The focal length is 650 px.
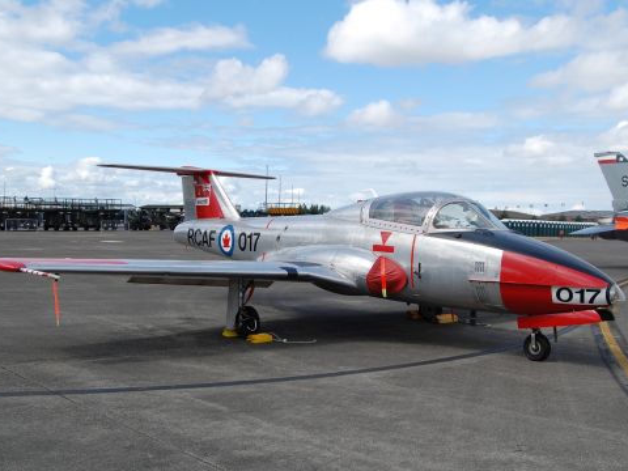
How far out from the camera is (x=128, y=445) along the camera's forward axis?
198 inches

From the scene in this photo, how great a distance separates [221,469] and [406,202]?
6.20 metres

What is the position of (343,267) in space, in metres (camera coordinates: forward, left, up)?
(9.84, -0.45, -0.49)

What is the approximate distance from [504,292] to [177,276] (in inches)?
180

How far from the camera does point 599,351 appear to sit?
9.44m

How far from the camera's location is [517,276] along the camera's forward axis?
27.2ft

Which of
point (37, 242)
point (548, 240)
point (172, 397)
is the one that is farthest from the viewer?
point (548, 240)

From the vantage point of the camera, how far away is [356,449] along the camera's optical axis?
5.02 meters

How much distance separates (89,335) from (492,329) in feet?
22.0

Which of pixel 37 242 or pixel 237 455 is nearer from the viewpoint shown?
pixel 237 455

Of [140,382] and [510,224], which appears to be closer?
[140,382]

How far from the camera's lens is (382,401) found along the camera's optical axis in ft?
21.2

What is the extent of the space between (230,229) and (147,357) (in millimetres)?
5277

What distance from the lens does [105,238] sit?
4315 cm

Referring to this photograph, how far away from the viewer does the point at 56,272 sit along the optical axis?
8216 millimetres

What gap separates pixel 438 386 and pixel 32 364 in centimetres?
489

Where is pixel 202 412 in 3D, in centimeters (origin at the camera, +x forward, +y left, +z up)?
(598, 103, -164)

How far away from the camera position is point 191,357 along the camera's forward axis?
8.53m

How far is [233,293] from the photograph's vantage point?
10.0 metres

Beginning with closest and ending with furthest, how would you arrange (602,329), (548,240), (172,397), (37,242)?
1. (172,397)
2. (602,329)
3. (37,242)
4. (548,240)

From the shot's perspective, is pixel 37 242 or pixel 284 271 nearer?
pixel 284 271

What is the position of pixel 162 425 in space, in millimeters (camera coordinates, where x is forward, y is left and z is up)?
(5544, 1295, -1632)

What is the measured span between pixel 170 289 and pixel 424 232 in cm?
925
